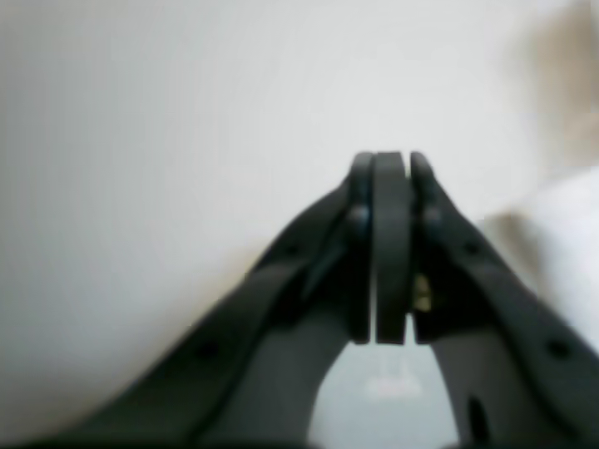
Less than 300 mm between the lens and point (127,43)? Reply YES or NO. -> YES
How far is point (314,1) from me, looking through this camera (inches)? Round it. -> ~8 in
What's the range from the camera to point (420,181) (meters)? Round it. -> ~0.11 m
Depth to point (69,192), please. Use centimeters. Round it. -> ~26 cm
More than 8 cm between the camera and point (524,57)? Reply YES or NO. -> YES
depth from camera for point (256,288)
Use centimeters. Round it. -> ~8 cm
